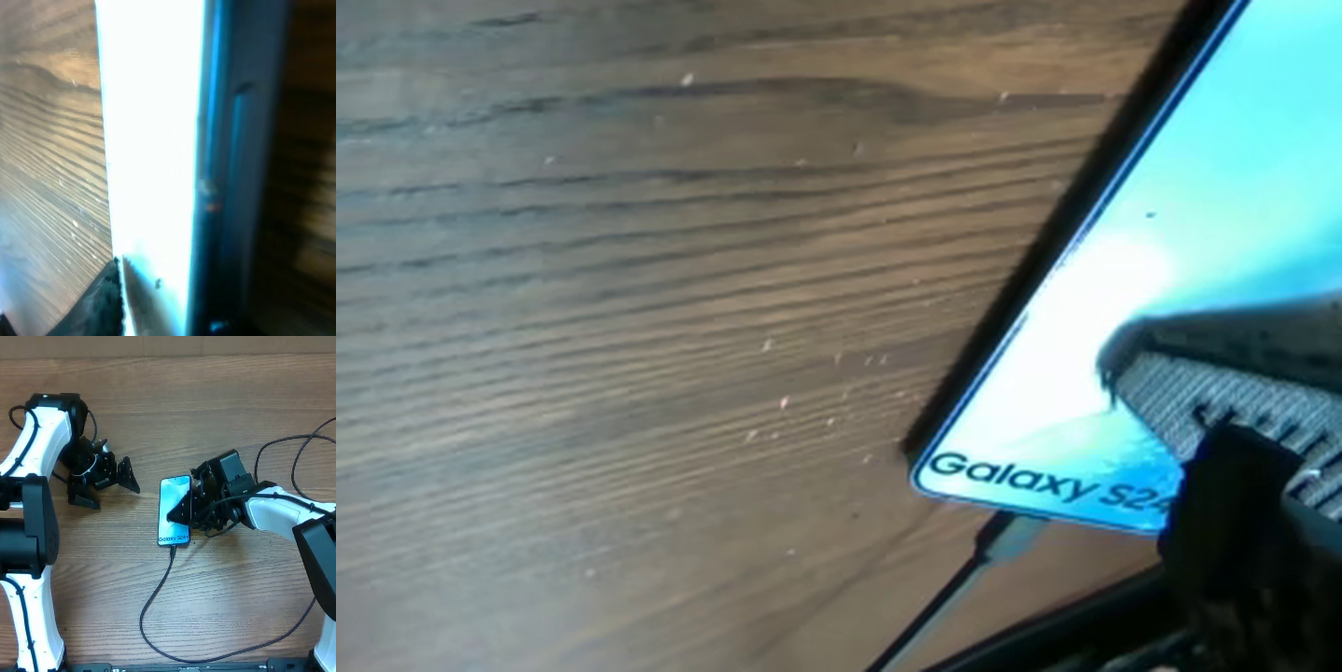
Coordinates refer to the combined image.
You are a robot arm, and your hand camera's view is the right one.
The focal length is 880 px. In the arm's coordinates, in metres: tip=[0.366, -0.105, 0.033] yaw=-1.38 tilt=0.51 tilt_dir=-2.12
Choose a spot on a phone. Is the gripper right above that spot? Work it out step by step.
Phone: at (1292, 173)
Spot straight below the gripper: (595, 253)
Error right in the image ≈ 0.120 m
Error up in the image ≈ -0.010 m, ignoring height (the point only appears above the landing spot because of the viewpoint)
Image right, in the arm's axes = (cos(yaw), sin(yaw)) = (cos(-1.38), sin(-1.38)) = (0.190, -0.982)
Image up, in the arm's axes = (-sin(yaw), cos(yaw)) = (0.982, 0.190)
Move = error right · image right + error up · image up = 0.120 · (0.190, -0.982) + (-0.010) · (0.982, 0.190) = (0.013, -0.120) m
Target = tip + move = (0.366, -0.105) + (0.013, -0.120) = (0.379, -0.225) m
Length of the move = √(0.013² + (-0.120)²) = 0.121 m
Lined up (within 0.02 m)? 0.121 ≥ 0.02, so no
